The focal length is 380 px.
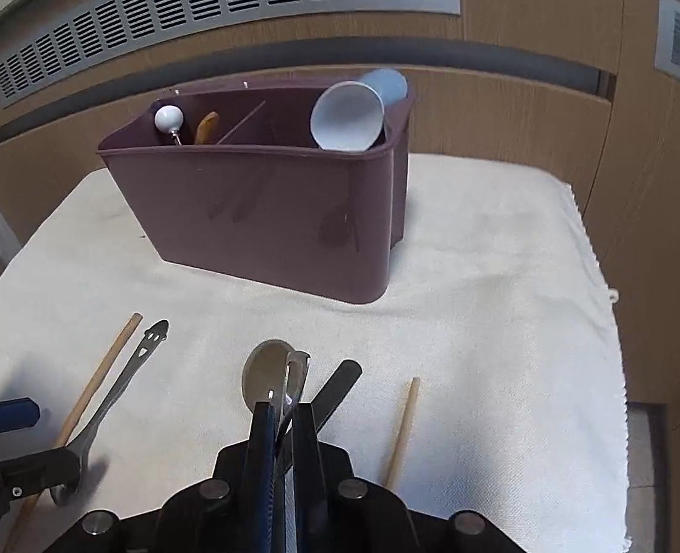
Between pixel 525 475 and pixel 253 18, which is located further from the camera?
pixel 253 18

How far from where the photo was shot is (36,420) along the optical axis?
0.539 ft

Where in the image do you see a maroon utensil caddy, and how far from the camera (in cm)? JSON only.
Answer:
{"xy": [274, 217], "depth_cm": 19.4}

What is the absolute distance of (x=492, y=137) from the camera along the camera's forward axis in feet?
1.057

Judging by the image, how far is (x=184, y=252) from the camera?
25.1cm

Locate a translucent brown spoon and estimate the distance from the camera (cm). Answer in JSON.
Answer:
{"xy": [263, 371], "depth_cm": 19.4}

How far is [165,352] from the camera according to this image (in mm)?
210

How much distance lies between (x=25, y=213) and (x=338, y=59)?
0.609m

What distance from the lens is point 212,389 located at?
0.192 metres

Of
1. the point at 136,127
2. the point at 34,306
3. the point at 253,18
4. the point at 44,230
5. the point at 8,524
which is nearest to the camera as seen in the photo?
the point at 8,524

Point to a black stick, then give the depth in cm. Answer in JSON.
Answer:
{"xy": [336, 383], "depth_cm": 19.1}

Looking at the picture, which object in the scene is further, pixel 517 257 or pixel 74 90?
pixel 74 90

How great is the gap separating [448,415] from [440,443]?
0.015 m

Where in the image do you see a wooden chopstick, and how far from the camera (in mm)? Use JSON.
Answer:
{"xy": [90, 392], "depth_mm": 190}

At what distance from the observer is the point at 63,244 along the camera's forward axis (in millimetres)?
305

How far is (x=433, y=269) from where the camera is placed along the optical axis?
0.241 m

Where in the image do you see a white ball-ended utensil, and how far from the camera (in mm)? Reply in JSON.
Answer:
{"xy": [168, 117], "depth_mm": 235}

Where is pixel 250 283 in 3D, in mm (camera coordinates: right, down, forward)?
(-58, 5, 245)

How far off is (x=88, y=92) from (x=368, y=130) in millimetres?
384

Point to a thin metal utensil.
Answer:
[291,389]

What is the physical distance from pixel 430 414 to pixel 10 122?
0.652m

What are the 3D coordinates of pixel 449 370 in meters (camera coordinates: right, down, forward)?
(0.058, 0.047, 0.189)

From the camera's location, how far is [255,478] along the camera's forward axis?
7.8cm
